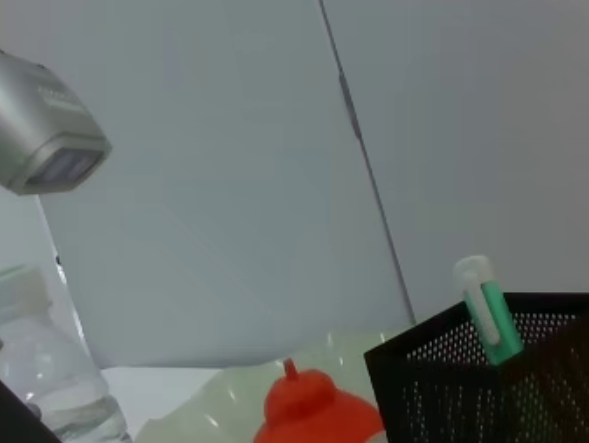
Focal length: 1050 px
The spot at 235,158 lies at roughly 0.819 m from the camera.
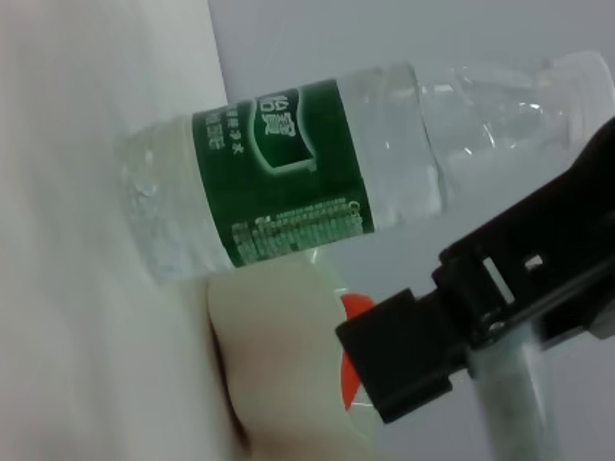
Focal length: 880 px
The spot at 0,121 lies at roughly 0.210 m from the camera.
